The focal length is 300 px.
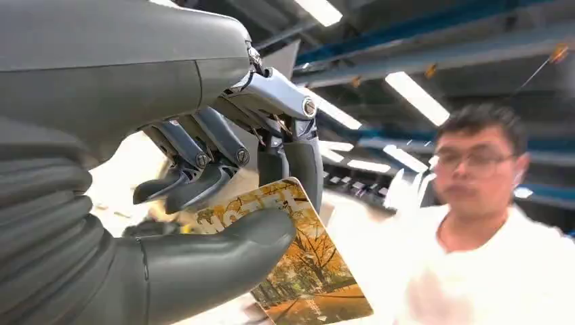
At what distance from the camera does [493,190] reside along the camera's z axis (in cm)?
53.3

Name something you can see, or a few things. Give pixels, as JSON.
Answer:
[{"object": "card", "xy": [305, 271]}]

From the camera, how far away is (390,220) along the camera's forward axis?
1.529ft

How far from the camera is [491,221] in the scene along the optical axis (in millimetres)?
558

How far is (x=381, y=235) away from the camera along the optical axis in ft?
1.54
